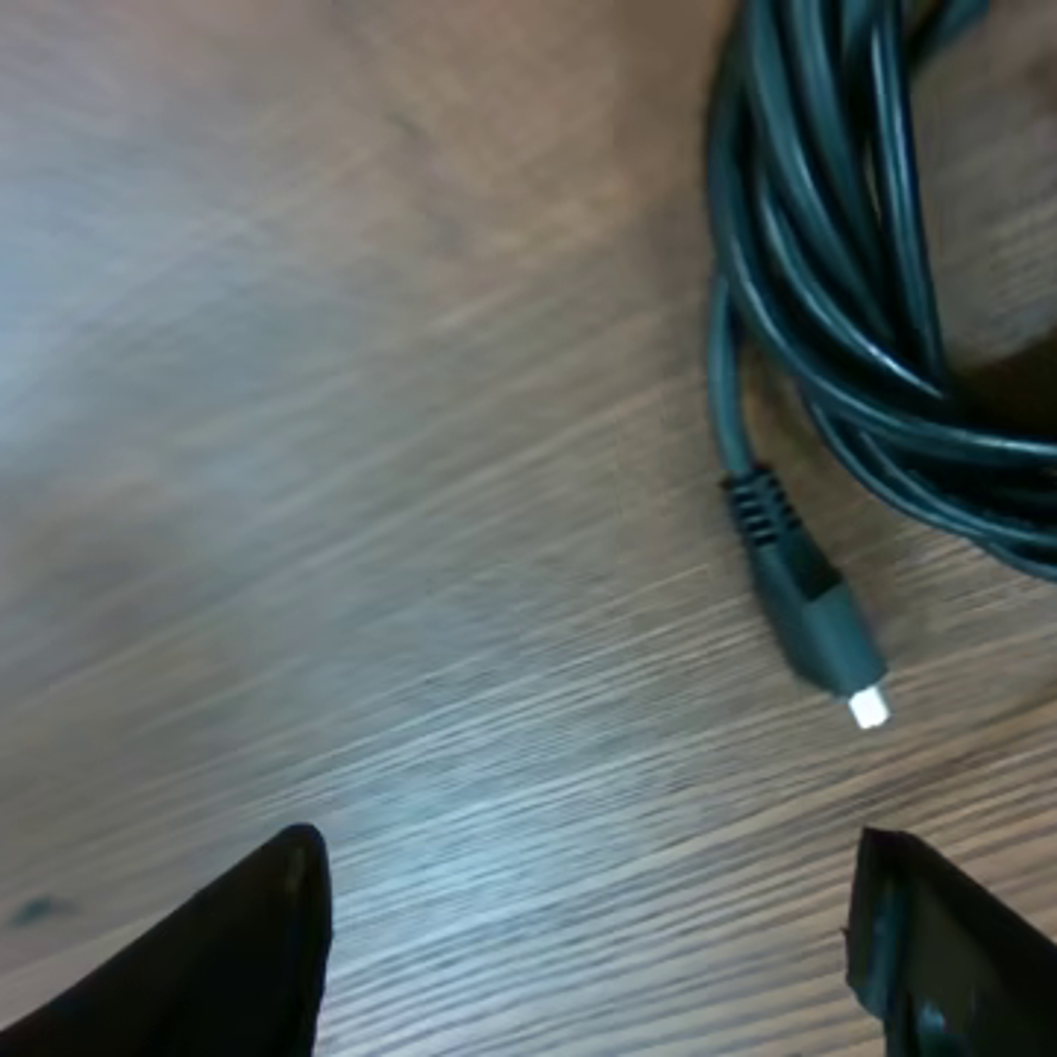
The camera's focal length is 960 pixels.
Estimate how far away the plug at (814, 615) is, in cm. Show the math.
Real size ≈ 5.2 cm
Edges: (744, 475), (870, 728)
Size in the image = √((870 − 744)² + (728 − 475)²) = 283 px
Depth = focal length × real size ÷ size in the image = 960 × 5.2 ÷ 283 = 17.6 cm
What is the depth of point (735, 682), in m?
0.188
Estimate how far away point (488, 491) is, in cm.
17.6
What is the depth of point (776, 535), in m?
0.161
